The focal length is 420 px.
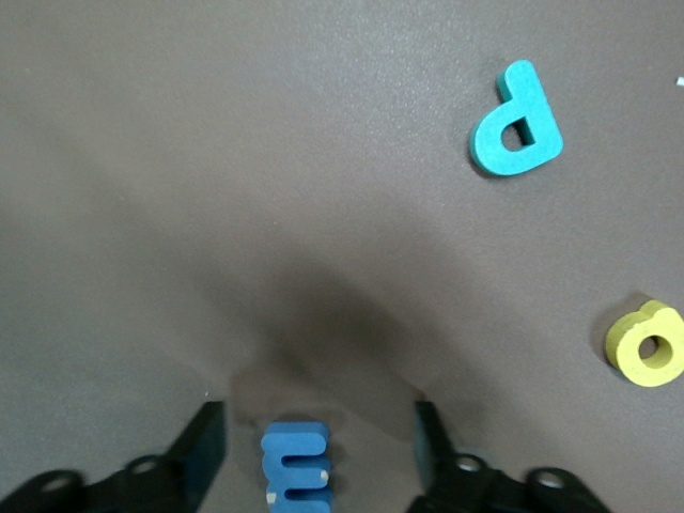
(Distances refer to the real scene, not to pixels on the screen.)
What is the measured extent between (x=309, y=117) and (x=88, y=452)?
0.508ft

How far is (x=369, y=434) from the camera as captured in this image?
0.504 feet

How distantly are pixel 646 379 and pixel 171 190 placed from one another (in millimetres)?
172

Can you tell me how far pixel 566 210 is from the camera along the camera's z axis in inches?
5.31

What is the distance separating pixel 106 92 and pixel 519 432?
0.612ft

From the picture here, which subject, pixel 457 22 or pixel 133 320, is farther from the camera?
pixel 133 320

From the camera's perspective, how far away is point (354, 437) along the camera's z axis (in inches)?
6.08

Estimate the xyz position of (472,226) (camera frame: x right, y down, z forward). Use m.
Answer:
(0.042, -0.012, 0.138)

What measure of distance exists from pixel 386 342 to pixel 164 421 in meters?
0.091

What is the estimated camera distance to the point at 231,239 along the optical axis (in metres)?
0.143

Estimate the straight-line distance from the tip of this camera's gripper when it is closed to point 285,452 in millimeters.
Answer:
21

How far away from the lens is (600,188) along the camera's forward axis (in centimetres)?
13.3

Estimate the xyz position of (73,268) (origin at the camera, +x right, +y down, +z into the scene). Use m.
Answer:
(-0.099, 0.003, 0.149)

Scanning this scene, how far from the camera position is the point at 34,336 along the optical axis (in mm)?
155

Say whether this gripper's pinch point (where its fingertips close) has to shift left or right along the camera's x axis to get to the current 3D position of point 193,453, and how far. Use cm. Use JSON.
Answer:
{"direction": "left", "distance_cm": 3.6}

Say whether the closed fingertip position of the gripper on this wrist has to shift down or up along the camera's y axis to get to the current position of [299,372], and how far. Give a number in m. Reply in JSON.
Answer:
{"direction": "up", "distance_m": 0.022}

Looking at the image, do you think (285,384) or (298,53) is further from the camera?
(285,384)

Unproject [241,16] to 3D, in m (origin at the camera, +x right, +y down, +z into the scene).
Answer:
(-0.033, -0.078, 0.130)

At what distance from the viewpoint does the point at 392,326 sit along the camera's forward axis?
0.145 m

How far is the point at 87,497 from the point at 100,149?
0.106 m

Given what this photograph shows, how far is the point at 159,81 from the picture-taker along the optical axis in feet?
0.444

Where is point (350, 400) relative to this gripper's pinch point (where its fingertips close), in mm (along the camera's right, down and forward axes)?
(12, -11, -13)

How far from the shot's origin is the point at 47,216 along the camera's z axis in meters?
0.146
